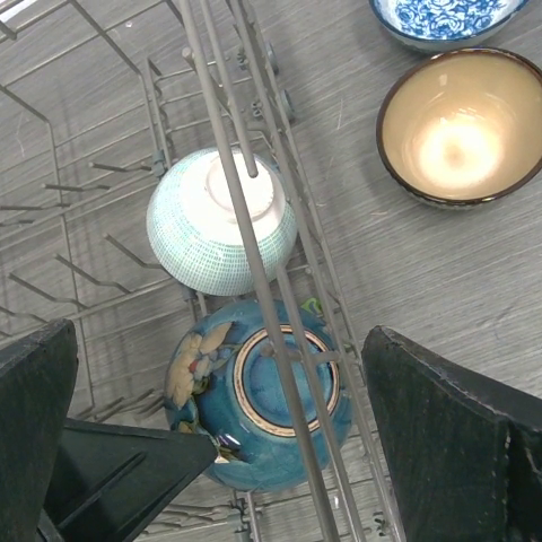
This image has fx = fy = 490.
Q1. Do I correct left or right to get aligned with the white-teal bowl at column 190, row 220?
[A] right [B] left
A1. [B]

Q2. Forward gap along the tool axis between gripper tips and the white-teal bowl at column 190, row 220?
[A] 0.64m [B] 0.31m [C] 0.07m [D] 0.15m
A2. [D]

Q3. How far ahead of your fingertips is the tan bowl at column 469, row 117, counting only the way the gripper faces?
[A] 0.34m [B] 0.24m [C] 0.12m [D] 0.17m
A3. [B]

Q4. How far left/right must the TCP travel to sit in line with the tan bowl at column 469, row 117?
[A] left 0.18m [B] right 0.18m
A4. [B]

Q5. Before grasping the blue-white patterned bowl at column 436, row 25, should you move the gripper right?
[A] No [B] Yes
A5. [B]

